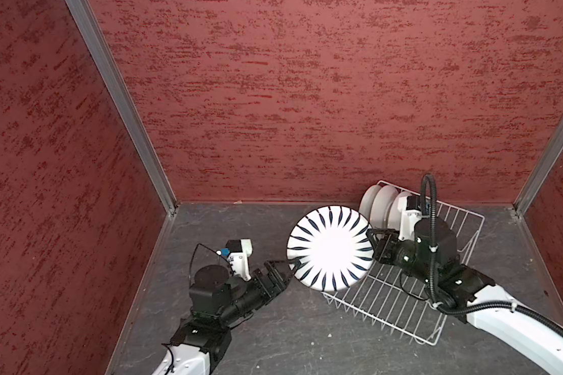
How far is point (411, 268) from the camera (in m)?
0.683
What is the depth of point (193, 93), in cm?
97.9
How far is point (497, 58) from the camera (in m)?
0.904
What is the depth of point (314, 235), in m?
0.844
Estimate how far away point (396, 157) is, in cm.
113.6
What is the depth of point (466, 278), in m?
0.618
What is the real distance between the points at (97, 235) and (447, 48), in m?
0.962
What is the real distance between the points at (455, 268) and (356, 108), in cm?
56.6
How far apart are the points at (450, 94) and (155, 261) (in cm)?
99.8
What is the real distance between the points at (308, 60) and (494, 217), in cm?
77.7
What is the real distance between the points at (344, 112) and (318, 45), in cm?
18.8
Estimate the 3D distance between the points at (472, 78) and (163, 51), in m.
0.775
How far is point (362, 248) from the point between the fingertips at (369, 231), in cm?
4.2
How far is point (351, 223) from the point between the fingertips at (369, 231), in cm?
4.9
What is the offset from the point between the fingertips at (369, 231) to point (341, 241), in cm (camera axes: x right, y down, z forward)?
-6.2, 2.2, 2.2
